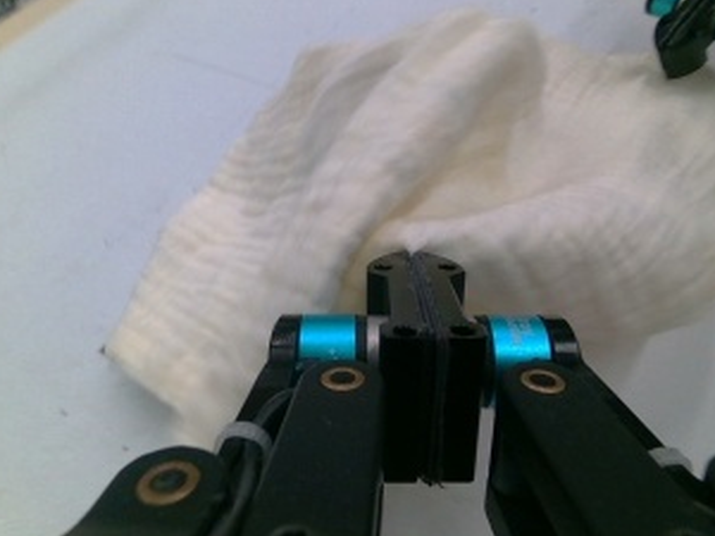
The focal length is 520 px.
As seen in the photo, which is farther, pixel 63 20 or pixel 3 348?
pixel 63 20

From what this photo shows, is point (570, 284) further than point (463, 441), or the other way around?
point (570, 284)

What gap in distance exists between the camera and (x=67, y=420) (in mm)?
198

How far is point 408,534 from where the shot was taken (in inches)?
6.45

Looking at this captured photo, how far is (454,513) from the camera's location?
166 mm

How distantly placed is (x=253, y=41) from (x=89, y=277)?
0.189 metres

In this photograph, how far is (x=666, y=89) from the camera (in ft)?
0.694

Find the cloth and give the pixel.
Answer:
(520,153)

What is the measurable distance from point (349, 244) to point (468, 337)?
75 mm

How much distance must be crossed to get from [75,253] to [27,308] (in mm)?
32

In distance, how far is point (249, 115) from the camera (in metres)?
0.292

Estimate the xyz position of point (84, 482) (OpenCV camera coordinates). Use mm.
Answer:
(-97, 77, 183)

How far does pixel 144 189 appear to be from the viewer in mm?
266

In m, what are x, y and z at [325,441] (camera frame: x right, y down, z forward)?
(-0.004, 0.021, 0.061)

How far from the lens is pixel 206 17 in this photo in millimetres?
358

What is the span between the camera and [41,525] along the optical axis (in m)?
0.176

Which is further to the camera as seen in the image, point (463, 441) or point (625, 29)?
point (625, 29)

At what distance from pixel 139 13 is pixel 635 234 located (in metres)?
0.367
